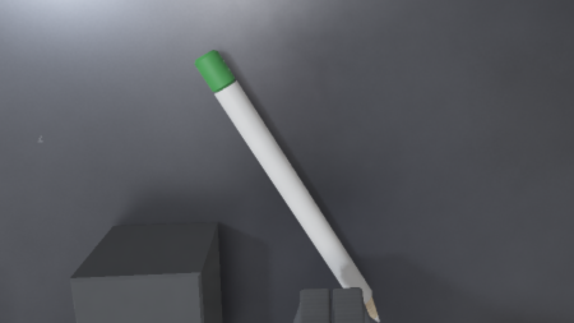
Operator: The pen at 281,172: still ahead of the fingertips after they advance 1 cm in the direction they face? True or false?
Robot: true
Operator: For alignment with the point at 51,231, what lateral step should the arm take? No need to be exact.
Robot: Around 4 in to the left.
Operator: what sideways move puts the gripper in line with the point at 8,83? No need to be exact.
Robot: About 4 in to the left.
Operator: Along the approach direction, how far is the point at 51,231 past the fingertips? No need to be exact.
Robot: 1 in.
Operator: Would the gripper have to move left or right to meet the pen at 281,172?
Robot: Left, as far as I can tell.
